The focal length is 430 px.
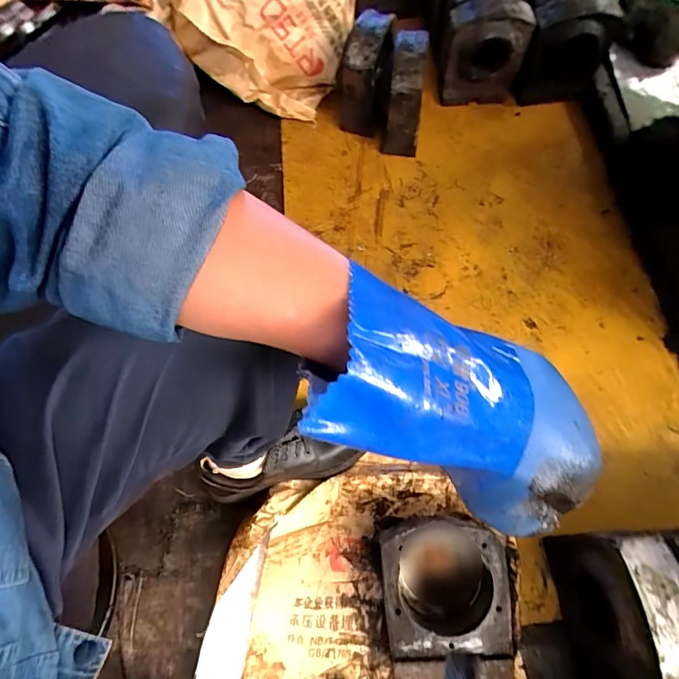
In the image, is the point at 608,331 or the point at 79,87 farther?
the point at 608,331

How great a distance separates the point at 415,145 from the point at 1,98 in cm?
76.6

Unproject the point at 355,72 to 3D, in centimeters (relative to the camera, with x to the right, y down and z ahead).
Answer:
(2.9, -47.7, 76.2)

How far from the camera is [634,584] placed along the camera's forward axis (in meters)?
0.45

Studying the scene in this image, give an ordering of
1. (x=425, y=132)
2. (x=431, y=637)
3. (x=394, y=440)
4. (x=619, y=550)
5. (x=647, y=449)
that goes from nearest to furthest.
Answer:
(x=394, y=440) → (x=619, y=550) → (x=431, y=637) → (x=647, y=449) → (x=425, y=132)

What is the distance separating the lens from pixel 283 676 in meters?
0.56

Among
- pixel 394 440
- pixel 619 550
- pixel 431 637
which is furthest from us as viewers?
pixel 431 637

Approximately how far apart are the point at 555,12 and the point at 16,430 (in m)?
0.94

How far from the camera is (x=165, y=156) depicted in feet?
0.66

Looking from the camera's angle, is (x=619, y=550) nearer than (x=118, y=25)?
Yes

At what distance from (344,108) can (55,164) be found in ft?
2.56

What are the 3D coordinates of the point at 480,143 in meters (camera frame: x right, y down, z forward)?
(0.282, -0.392, 0.857)

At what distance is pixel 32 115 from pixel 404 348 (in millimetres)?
196

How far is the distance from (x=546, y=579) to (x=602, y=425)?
0.24 metres

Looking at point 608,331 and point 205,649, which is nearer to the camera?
point 205,649

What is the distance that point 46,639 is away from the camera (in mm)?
285

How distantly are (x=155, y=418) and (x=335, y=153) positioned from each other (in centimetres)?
74.3

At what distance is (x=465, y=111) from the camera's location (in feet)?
2.84

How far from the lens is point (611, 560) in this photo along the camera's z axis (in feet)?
1.56

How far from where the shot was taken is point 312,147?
910 mm

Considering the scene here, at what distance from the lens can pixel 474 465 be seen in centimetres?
21.0

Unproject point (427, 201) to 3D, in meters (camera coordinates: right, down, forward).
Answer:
(0.170, -0.268, 0.826)

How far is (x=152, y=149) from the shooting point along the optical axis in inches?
8.16
